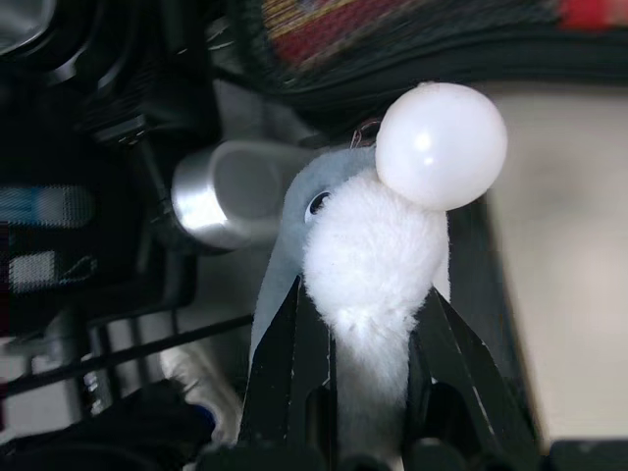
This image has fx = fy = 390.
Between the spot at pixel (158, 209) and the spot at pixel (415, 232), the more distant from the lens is the spot at pixel (158, 209).
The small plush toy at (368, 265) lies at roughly 0.067 m from the camera.
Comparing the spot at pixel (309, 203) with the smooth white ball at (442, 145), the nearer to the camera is the smooth white ball at (442, 145).
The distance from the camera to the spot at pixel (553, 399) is 0.160 m.
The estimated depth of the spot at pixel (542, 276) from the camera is 0.161 m.
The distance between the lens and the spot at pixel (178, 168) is 0.286 m.
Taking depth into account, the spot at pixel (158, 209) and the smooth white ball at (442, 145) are 0.270 m apart.
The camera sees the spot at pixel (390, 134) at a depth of 0.066 m.
